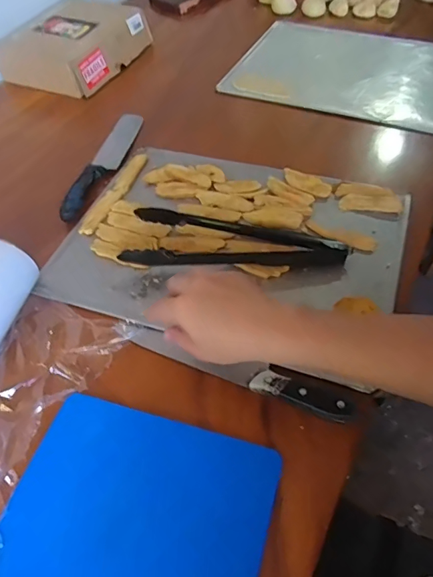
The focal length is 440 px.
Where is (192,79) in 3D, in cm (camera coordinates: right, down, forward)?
(-4.9, -42.8, 89.9)

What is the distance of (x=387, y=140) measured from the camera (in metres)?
0.735

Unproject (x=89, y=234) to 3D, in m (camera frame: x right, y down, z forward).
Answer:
(-0.183, -0.077, 0.631)

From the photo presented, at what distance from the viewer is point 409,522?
105.8 centimetres

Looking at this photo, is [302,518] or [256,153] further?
[256,153]

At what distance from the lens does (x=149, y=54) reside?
99.9 cm

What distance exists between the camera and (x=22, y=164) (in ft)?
2.900

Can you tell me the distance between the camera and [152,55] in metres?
1.013

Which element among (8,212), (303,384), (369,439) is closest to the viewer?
(303,384)

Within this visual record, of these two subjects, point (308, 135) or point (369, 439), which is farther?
point (369, 439)

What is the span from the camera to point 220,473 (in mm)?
423

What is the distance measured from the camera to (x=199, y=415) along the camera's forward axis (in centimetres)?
45.1

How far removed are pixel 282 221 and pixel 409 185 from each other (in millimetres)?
204

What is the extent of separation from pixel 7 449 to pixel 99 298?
0.667 feet

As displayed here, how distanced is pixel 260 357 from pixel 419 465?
0.959 metres

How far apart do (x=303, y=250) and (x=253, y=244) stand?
0.066 metres

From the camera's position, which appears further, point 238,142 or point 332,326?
point 238,142

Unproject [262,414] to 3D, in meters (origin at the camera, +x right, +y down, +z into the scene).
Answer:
(0.047, 0.128, 0.446)

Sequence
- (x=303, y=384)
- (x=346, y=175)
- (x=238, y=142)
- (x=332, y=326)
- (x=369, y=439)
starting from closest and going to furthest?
(x=332, y=326) < (x=303, y=384) < (x=346, y=175) < (x=238, y=142) < (x=369, y=439)

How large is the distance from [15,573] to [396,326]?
0.391 meters

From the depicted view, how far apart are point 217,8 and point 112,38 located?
34.9cm

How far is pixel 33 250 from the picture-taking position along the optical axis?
3.023 feet

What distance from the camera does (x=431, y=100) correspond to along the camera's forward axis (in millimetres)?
812
